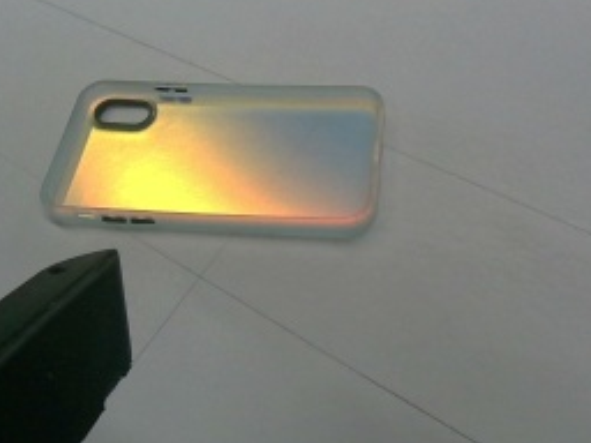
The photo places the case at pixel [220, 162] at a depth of 23.3 cm.
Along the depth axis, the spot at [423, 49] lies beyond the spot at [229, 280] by 4.6 cm.
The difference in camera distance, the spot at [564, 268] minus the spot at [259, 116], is -5.9 cm.
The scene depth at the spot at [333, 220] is 21.1 cm.
